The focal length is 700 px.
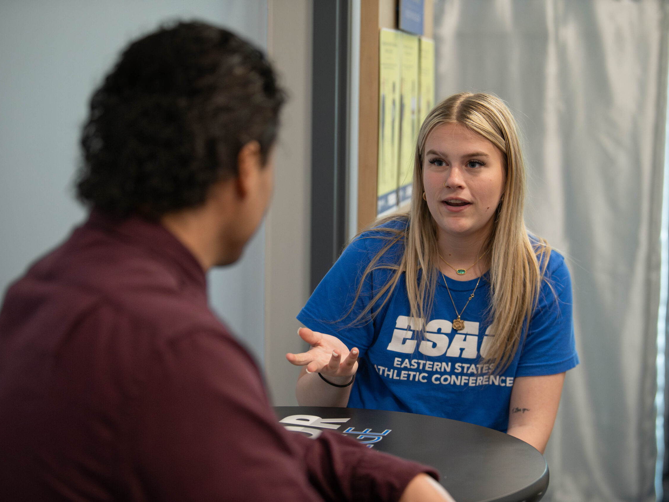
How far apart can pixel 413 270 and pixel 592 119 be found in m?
1.67

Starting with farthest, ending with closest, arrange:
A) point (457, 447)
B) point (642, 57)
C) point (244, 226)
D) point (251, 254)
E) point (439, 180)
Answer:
point (642, 57)
point (251, 254)
point (439, 180)
point (457, 447)
point (244, 226)

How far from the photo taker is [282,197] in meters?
2.38

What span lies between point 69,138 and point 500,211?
3.35 ft

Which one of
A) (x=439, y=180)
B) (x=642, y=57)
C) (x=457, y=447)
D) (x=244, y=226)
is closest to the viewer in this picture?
(x=244, y=226)

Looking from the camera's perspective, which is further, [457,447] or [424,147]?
[424,147]

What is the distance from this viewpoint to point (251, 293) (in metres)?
2.34

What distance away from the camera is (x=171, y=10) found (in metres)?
1.77

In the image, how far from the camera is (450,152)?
5.47 ft

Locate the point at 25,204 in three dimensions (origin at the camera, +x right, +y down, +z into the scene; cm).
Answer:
(-55, -8, 124)

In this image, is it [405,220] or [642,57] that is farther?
[642,57]

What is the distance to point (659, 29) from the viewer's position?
2.88 meters

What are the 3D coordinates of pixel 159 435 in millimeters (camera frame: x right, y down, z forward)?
(-135, 143, 541)

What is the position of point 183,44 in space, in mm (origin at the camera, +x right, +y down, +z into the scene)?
(-142, -193, 653)

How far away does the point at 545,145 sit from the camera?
9.93 ft

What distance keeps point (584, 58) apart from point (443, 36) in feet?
1.98

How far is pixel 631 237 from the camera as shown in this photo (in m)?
3.00

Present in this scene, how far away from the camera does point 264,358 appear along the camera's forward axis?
2.46 metres

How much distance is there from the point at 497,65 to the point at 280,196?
126cm

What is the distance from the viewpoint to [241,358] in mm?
600

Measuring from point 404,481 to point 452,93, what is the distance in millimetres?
2465

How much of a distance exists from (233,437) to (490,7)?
9.23ft

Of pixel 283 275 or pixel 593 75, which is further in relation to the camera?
pixel 593 75
